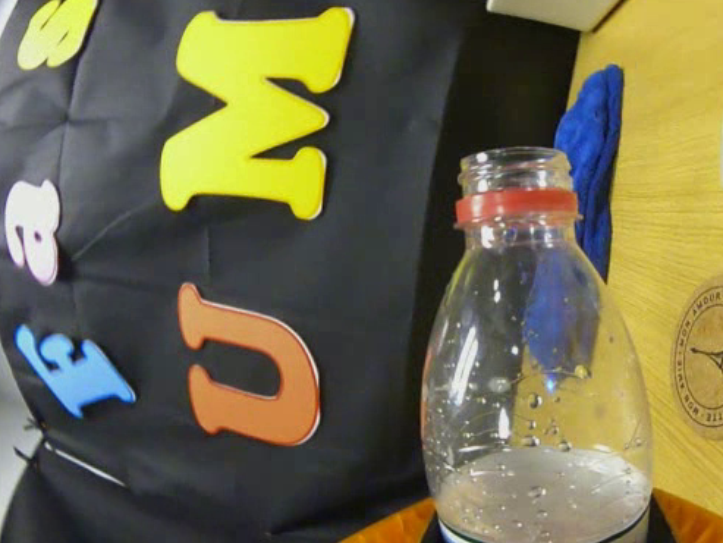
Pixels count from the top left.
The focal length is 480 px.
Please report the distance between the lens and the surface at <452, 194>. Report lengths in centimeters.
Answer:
About 60.7 centimeters.
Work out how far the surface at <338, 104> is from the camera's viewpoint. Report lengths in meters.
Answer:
About 0.622 meters.
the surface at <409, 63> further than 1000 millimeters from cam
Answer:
No.
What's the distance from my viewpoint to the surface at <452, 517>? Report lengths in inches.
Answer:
About 3.6 inches.
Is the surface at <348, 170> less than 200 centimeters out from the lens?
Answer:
Yes.
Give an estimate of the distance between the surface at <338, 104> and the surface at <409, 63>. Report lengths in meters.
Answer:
About 0.116 meters.
